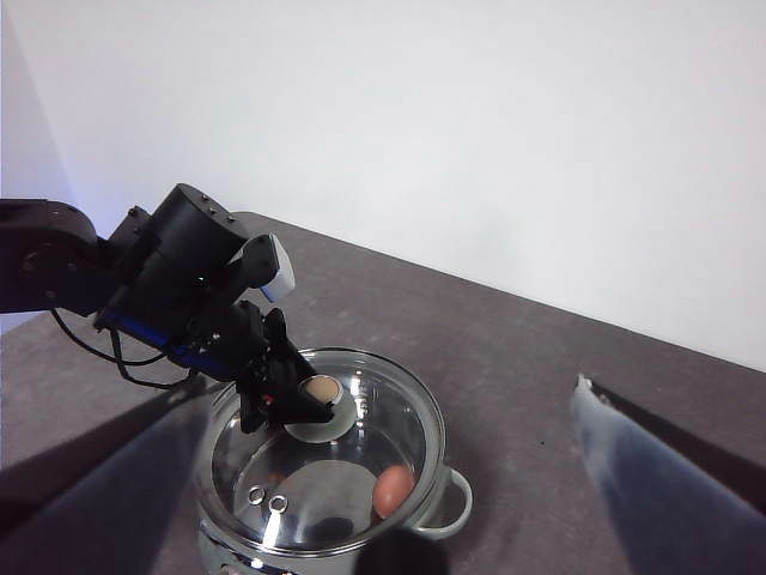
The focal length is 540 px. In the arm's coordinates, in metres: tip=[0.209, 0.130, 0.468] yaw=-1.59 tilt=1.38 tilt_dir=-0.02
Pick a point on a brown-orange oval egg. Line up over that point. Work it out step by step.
Brown-orange oval egg: at (394, 489)
Where the gripper would land: below the picture
Error right in the picture ≈ 0.023 m
Error up in the picture ≈ 0.242 m
Picture right, in the arm's axes = (cos(yaw), sin(yaw)) = (cos(-1.59), sin(-1.59)) = (-0.019, -1.000)
Picture up, in the arm's axes = (-sin(yaw), cos(yaw)) = (1.000, -0.019)
Move = error right * picture right + error up * picture up = 0.023 * (-0.019, -1.000) + 0.242 * (1.000, -0.019) = (0.242, -0.028) m
Target = tip + move = (0.209, 0.130) + (0.242, -0.028) = (0.451, 0.102) m
Distance to move = sqrt(0.242^2 + (-0.028)^2) = 0.244 m
Lined up before the move (within 0.02 m)? 0.244 >= 0.02, so no
